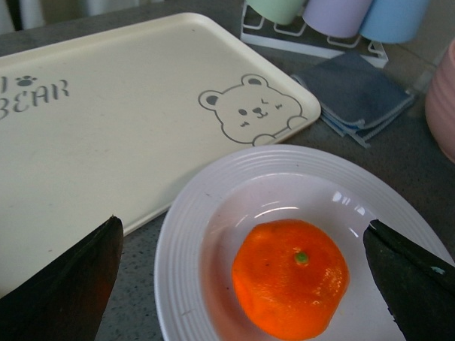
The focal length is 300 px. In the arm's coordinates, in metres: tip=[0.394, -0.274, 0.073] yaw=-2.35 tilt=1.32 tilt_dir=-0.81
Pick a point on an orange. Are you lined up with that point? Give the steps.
Orange: pixel (290, 273)
Where the gripper would land, going straight down: (204, 328)
Gap right in the image ≈ 0.047 m
Gap up in the image ≈ 0.024 m
Image right, in the arm's axes = (cos(yaw), sin(yaw)) = (cos(-2.35), sin(-2.35)) = (-0.703, -0.711)
Image up, in the arm's axes = (-sin(yaw), cos(yaw)) = (0.711, -0.703)
Move = gap right × image right + gap up × image up = 0.047 × (-0.703, -0.711) + 0.024 × (0.711, -0.703) = (-0.016, -0.050) m
Goal = tip + move = (0.394, -0.274) + (-0.016, -0.050) = (0.378, -0.324) m
Distance to move = √((-0.016)² + (-0.050)²) = 0.052 m
Lined up (within 0.02 m)? 0.052 ≥ 0.02, so no
